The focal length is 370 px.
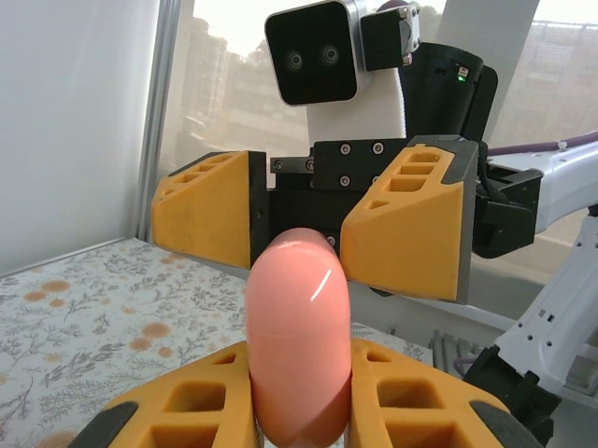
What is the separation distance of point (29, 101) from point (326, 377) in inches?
29.13

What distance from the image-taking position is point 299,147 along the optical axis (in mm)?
822

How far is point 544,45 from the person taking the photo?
0.663 metres

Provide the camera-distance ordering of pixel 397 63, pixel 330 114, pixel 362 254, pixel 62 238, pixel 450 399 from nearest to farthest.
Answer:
pixel 450 399
pixel 362 254
pixel 397 63
pixel 330 114
pixel 62 238

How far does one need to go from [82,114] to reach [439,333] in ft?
2.774

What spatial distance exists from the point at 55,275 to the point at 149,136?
377 mm

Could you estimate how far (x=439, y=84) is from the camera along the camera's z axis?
0.219 metres

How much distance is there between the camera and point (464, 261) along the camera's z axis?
0.108 meters

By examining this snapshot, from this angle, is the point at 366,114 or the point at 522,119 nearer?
the point at 366,114

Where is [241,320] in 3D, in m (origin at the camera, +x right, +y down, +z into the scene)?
(-0.094, 0.169, 0.645)

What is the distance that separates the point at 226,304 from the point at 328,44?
0.592 metres

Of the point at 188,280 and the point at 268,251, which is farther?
the point at 188,280

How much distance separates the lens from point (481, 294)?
774 mm

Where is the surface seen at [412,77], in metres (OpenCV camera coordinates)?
(0.071, -0.089, 0.222)

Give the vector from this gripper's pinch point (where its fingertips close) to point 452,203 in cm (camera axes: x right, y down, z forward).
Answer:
(4.1, -4.1, 0.5)

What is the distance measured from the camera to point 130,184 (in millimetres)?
894

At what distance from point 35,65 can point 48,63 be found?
2.2cm

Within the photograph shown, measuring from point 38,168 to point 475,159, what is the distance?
0.757 meters

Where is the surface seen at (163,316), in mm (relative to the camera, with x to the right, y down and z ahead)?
(-217, 152, 601)

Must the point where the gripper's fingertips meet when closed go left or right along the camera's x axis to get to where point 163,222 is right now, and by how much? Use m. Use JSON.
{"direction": "left", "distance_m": 0.050}

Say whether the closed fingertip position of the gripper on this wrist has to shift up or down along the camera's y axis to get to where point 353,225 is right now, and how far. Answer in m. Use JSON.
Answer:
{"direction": "up", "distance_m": 0.035}

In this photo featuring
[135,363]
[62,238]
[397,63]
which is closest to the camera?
[397,63]

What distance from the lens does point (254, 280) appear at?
0.229 ft

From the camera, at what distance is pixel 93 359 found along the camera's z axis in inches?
18.76

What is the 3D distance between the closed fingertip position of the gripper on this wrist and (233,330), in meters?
0.548

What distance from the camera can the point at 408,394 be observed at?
0.072 meters

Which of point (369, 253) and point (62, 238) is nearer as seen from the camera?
point (369, 253)
